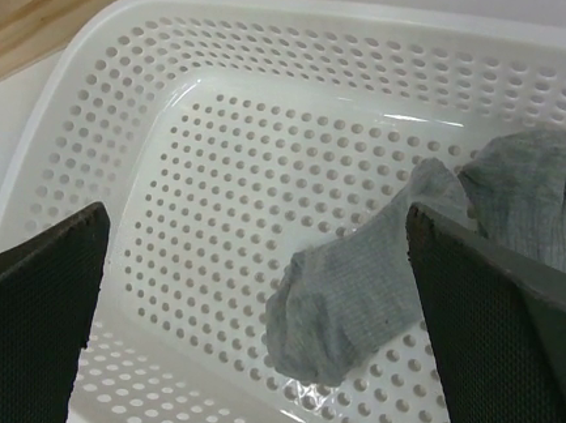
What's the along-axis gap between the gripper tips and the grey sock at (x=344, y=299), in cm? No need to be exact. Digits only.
3
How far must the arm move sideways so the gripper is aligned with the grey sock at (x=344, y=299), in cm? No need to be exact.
right 5
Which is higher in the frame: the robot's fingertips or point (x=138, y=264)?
the robot's fingertips
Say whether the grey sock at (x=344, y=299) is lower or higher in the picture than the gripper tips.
lower
